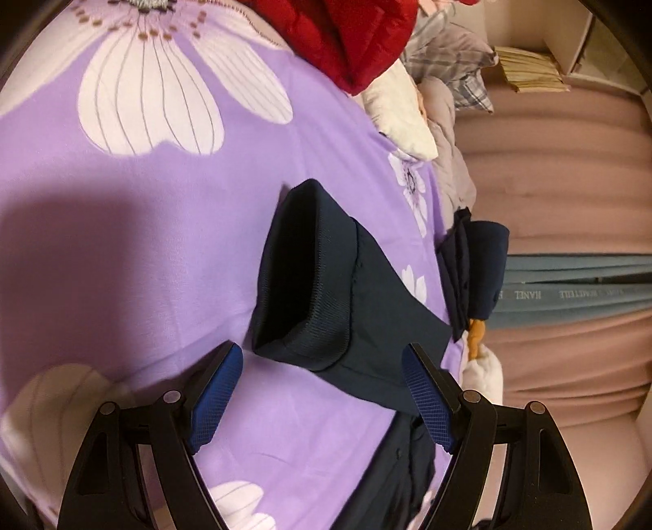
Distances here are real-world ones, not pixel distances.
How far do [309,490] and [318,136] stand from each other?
24.6 cm

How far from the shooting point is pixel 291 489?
116 mm

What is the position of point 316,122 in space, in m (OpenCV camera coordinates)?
(-0.007, -0.111, 0.151)

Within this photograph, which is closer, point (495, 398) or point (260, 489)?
point (260, 489)

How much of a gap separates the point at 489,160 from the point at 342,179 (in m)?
1.346

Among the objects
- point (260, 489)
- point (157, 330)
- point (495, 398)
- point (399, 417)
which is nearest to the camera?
point (157, 330)

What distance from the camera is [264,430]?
0.357ft

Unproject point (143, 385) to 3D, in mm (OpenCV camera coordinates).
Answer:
(-64, 37, 65)

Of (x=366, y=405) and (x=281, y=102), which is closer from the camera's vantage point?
(x=281, y=102)

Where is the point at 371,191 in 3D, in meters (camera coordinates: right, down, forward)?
(0.044, -0.086, 0.231)

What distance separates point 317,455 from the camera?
0.464 feet

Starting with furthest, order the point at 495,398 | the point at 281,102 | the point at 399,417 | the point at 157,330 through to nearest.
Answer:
1. the point at 495,398
2. the point at 399,417
3. the point at 281,102
4. the point at 157,330

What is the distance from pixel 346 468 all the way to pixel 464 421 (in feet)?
0.530

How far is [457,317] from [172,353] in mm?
691

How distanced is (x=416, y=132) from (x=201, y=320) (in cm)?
40.8

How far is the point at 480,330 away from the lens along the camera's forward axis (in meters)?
0.941

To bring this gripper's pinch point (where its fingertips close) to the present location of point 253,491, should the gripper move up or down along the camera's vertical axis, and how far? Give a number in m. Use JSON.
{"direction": "down", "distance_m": 0.076}

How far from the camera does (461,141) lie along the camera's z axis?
108.3 centimetres

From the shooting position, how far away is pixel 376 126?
0.258 metres

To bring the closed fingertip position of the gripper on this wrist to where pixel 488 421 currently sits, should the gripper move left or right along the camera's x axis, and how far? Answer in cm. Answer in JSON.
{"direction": "right", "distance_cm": 4.8}

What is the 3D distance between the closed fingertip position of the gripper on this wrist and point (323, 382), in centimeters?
3.8

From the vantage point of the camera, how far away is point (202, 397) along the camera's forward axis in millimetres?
67

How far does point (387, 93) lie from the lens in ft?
0.856

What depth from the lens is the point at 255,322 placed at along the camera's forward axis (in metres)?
0.109

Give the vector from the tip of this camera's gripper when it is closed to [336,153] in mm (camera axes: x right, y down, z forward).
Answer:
(9, -131, 44)

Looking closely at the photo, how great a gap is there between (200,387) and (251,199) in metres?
0.082
